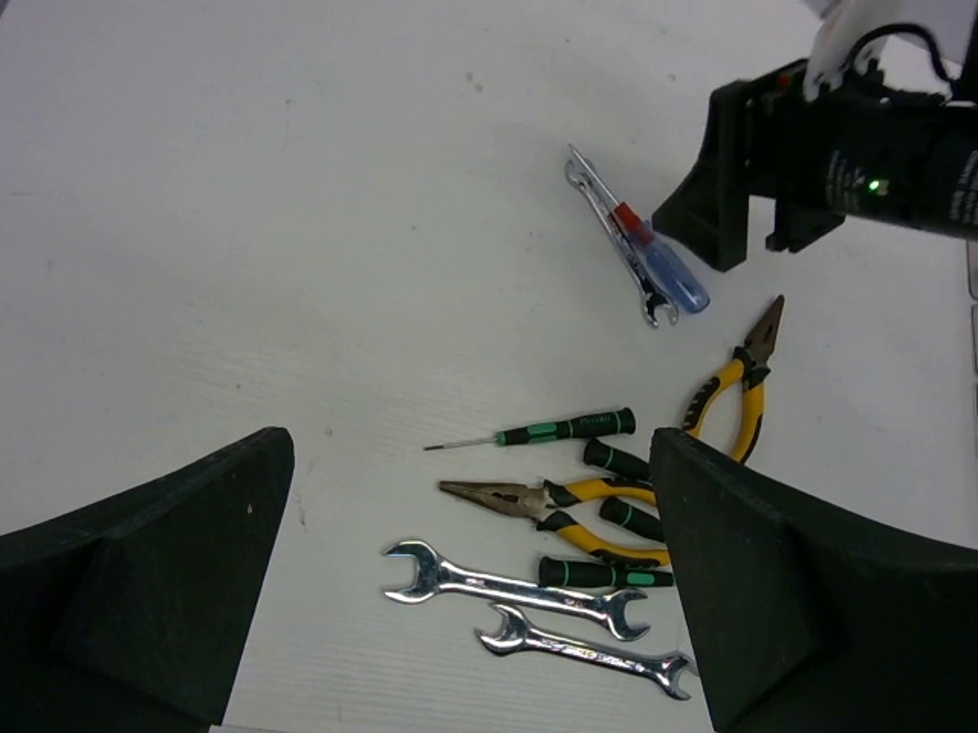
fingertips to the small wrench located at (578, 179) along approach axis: 12.8 in
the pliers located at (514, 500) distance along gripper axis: 3.9 in
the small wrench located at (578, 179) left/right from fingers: Right: 2.8 in
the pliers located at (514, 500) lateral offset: Right: 0.8 in
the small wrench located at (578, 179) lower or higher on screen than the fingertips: Higher
